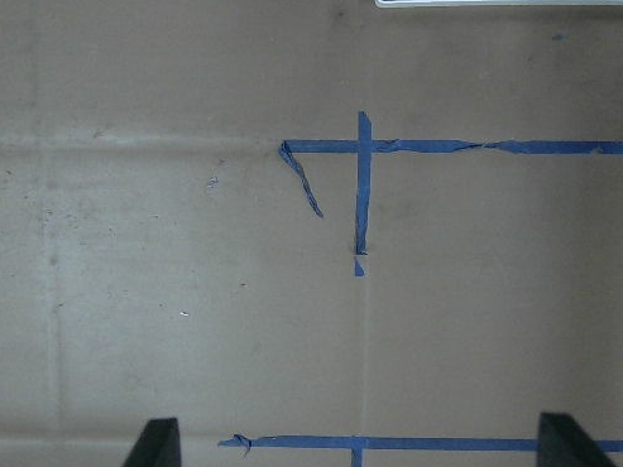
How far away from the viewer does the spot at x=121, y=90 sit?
Approximately 44.9 centimetres
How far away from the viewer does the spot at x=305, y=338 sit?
Approximately 47.3 centimetres
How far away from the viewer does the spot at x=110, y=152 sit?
Approximately 45.5 centimetres
